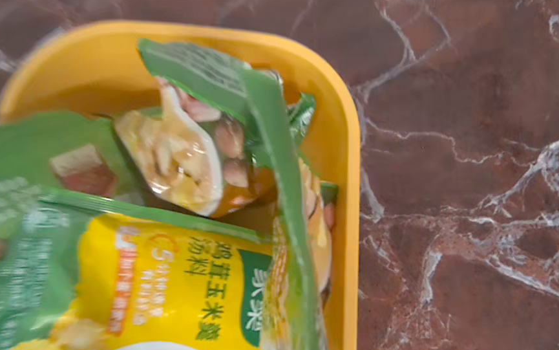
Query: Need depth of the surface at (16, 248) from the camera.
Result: 18.4 centimeters
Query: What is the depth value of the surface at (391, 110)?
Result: 27.9 centimeters
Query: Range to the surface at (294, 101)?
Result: 22.5 centimeters
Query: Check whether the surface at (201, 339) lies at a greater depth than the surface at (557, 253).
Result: no
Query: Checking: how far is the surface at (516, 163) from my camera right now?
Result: 26.6 centimeters
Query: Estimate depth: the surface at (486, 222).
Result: 25.4 centimeters
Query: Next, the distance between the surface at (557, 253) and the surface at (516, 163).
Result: 5.6 centimeters
